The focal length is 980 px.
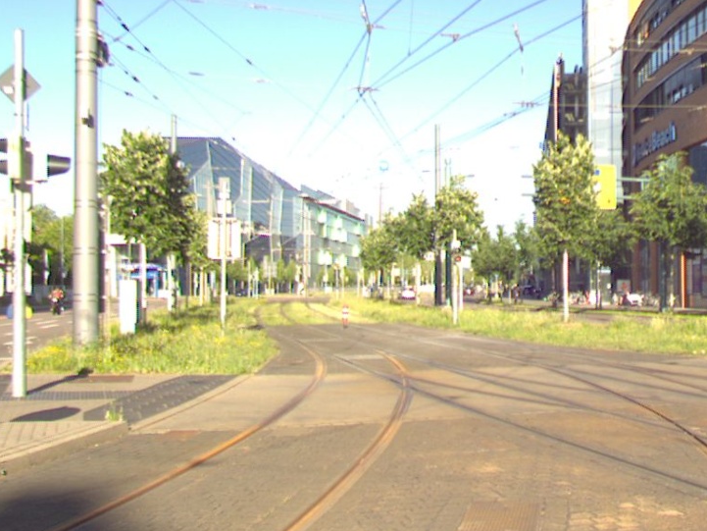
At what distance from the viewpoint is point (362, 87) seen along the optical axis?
2109cm

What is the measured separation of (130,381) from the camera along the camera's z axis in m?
15.1

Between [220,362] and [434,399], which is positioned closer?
[434,399]

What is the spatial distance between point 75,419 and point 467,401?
441cm

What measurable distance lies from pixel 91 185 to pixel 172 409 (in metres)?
9.61

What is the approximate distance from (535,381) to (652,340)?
28.5ft

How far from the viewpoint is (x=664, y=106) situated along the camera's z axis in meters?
65.4

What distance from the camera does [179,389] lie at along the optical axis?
13684mm

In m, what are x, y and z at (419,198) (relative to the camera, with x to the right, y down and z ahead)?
(3.76, -3.63, 54.51)

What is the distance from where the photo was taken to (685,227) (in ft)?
151

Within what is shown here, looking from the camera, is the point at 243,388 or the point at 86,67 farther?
the point at 86,67

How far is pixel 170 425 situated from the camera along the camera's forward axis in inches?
419

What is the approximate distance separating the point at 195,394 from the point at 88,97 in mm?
8887

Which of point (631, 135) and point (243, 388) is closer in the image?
point (243, 388)

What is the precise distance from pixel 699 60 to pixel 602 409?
5388 cm

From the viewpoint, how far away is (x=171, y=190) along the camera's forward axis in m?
30.4

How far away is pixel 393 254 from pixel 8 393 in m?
52.2

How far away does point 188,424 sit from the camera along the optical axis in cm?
1072

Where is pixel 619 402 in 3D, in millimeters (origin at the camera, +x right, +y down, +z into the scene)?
(3073, 1538, 10985)

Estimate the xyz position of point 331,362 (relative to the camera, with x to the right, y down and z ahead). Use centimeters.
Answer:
(-37, 182, 1920)

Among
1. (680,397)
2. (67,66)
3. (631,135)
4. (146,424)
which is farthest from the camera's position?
(631,135)

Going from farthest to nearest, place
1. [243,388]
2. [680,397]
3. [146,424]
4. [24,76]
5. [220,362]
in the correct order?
[220,362]
[243,388]
[24,76]
[680,397]
[146,424]

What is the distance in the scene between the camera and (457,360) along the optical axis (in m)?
18.4
